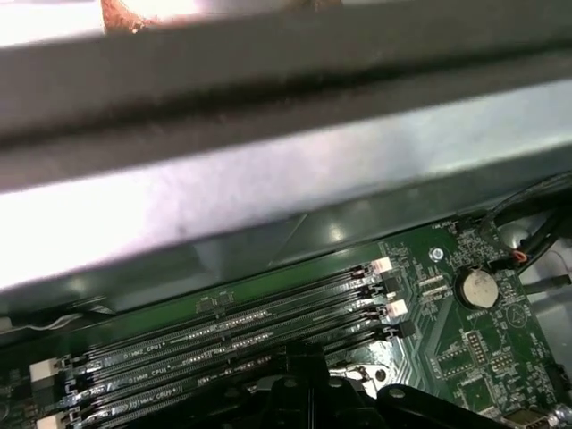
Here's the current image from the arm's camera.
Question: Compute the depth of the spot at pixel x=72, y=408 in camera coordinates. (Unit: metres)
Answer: approx. 0.138m

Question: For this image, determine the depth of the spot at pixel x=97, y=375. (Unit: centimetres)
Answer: approx. 14.9cm

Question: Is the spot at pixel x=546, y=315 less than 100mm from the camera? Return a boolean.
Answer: false

